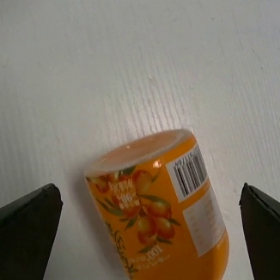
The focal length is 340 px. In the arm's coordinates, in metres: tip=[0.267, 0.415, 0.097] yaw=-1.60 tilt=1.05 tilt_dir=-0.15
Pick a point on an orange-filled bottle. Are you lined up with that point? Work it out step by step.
Orange-filled bottle: at (162, 231)
Going straight down, the gripper lands at: (150, 192)
Gap right in the image: about 0.008 m
Gap up in the image: about -0.018 m
Image right, in the arm's axes = (cos(yaw), sin(yaw)) = (cos(-1.60), sin(-1.60)) = (-0.029, -1.000)
Image up, in the arm's axes = (-sin(yaw), cos(yaw)) = (1.000, -0.029)
Move = gap right * image right + gap up * image up = 0.008 * (-0.029, -1.000) + (-0.018) * (1.000, -0.029) = (-0.018, -0.007) m
Goal = tip + move = (0.267, 0.415) + (-0.018, -0.007) = (0.249, 0.408) m
Length of the move = sqrt((-0.018)^2 + (-0.007)^2) = 0.019 m
Lined up (within 0.02 m)? 0.019 < 0.02, so yes
